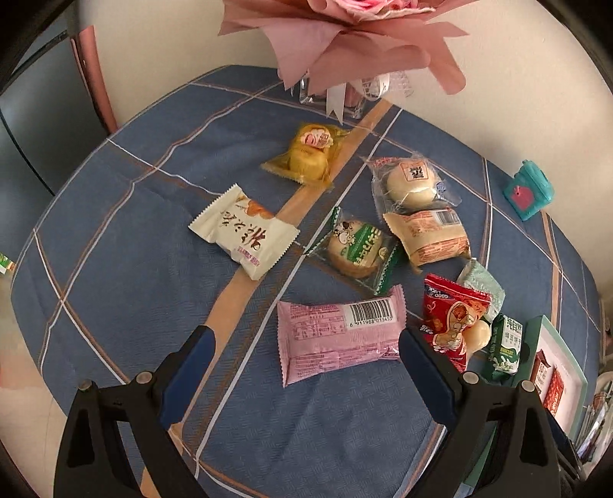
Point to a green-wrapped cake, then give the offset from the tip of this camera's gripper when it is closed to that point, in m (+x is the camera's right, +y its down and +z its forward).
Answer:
[358, 249], offset (0.047, -0.046, 0.071)

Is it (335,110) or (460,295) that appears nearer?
(460,295)

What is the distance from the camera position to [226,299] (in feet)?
0.627

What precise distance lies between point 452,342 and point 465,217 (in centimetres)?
19.2

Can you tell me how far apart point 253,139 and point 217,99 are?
166 millimetres

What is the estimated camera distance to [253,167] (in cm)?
25.6

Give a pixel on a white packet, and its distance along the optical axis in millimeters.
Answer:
(245, 236), 198 millimeters

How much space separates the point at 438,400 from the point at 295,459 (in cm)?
14.4

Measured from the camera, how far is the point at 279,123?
299 mm

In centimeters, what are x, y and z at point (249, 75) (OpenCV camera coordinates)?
(-12.2, -40.7, 38.1)

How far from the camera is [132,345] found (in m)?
0.162

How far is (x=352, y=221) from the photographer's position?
0.215m

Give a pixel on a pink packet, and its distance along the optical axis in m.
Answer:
[337, 339], 0.155 m

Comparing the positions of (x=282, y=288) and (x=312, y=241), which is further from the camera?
(x=312, y=241)

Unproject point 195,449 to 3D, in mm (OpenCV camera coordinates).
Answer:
(-91, 156, 134)

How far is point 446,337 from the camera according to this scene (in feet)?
0.500

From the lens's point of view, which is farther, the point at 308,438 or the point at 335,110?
the point at 335,110

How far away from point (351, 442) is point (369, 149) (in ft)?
1.114

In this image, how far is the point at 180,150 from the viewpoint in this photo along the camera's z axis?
0.263 meters

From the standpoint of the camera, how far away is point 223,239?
19.8 centimetres
